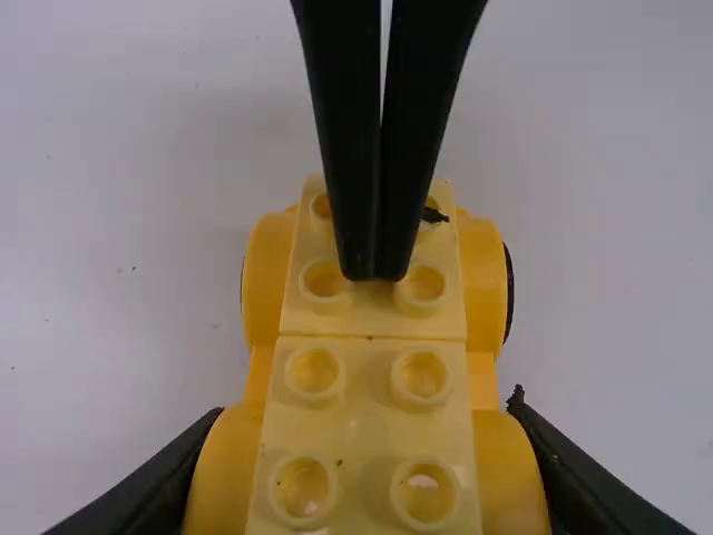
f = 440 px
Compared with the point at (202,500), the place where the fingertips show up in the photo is higher.
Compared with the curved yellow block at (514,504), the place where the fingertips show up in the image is higher.
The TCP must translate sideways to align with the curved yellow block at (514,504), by 1.9 centimetres right.
